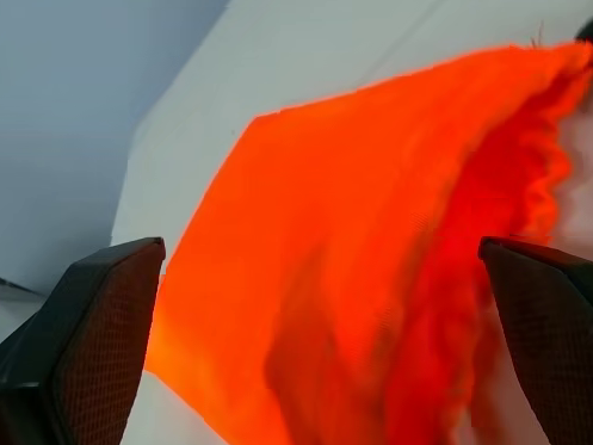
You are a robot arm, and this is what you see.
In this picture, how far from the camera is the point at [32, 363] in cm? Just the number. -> 5.8
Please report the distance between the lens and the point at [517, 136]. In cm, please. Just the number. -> 12.1
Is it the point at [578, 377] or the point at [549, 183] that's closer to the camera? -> point at [578, 377]
